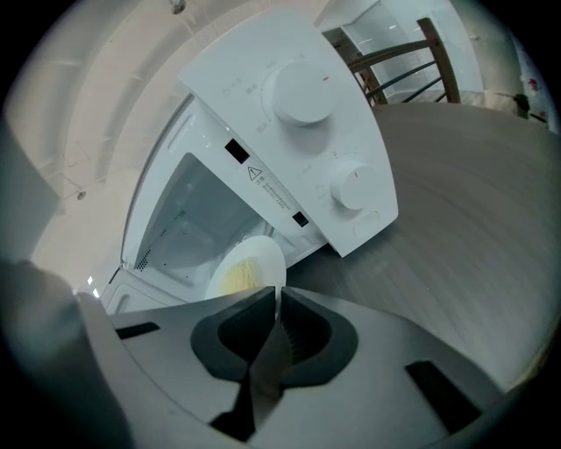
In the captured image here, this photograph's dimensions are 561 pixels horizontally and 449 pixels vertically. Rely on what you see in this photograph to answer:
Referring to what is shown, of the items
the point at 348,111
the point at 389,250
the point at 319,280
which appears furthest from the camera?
the point at 319,280

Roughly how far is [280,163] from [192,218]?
41.5 centimetres

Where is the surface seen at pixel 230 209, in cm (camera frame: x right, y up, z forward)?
(-14.7, 4.6, 39.4)

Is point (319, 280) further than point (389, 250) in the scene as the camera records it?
Yes

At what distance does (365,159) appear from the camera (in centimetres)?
9.8

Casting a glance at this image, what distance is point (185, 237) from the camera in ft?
1.212

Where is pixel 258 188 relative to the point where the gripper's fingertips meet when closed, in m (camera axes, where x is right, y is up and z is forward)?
(-0.014, 0.090, 0.027)

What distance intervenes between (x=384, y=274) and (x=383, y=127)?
0.492 meters

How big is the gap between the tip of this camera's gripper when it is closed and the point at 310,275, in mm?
124

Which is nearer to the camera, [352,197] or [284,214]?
[352,197]

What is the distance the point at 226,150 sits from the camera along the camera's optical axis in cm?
10.6

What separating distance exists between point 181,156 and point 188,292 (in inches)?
12.90

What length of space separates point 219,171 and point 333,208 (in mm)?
117

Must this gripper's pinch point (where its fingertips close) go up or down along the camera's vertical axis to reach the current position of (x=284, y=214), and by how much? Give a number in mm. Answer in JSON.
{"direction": "up", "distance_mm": 65}

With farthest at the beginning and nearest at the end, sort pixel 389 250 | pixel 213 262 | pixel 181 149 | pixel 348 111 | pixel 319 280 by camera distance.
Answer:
1. pixel 213 262
2. pixel 319 280
3. pixel 389 250
4. pixel 181 149
5. pixel 348 111

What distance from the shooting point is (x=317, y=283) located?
0.632 feet

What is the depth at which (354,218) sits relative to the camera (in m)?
0.133

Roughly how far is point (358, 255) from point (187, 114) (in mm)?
262

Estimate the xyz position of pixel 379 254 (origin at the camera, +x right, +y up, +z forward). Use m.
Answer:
(0.141, -0.043, 0.155)

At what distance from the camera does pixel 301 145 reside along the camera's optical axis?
9.0 centimetres

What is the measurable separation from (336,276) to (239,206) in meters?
0.321

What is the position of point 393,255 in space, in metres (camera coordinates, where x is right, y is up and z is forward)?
(0.153, -0.042, 0.142)

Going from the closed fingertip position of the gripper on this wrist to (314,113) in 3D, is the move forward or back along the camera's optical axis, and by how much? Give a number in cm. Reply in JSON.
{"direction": "back", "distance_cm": 3.9}

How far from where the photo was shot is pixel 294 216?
0.159 meters

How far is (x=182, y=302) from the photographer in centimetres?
25.5

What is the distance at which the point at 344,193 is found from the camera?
0.347 feet

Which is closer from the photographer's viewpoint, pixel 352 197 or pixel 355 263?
pixel 352 197
